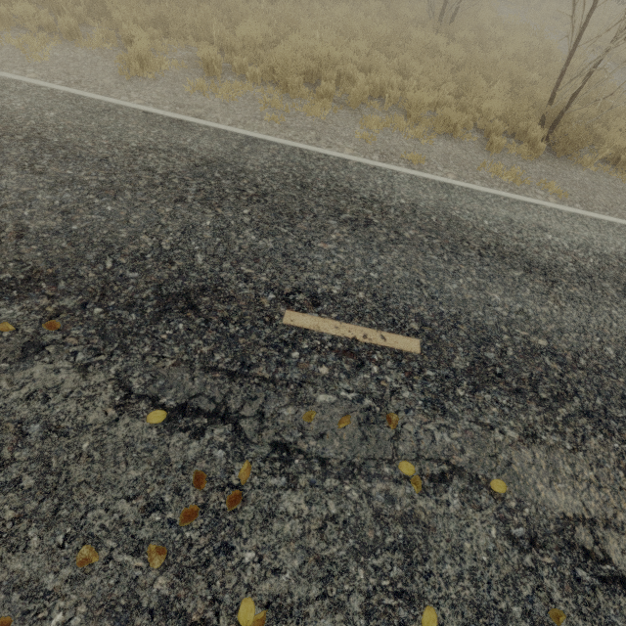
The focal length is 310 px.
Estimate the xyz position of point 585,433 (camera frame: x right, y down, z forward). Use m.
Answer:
(2.71, 1.20, 3.11)

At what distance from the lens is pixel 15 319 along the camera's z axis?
2.92 meters

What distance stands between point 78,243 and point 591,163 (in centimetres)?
982

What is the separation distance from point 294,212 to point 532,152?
5967mm

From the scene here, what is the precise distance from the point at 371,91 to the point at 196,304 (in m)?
7.10

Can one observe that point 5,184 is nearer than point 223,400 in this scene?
No

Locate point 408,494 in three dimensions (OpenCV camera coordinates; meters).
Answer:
(0.79, 1.50, 2.59)

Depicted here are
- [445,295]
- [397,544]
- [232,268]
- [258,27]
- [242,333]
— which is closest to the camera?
[397,544]

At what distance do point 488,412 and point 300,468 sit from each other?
1923 millimetres

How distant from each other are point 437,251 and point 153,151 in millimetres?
4422

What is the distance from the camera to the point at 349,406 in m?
2.92

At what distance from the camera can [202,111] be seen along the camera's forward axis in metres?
5.95

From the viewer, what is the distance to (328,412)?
9.39ft

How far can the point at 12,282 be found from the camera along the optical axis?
10.2ft

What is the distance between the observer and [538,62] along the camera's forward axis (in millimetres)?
9711

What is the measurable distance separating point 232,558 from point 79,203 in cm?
416

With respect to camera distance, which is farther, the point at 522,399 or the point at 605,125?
the point at 605,125

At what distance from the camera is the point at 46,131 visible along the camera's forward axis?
4.57 m

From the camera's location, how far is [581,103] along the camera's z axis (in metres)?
8.59

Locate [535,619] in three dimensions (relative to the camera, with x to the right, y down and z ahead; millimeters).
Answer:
(1625, 2239, 2285)

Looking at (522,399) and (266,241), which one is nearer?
(522,399)

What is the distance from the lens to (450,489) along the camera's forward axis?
2658mm

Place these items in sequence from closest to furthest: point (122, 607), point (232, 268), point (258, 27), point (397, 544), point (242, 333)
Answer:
point (122, 607) < point (397, 544) < point (242, 333) < point (232, 268) < point (258, 27)
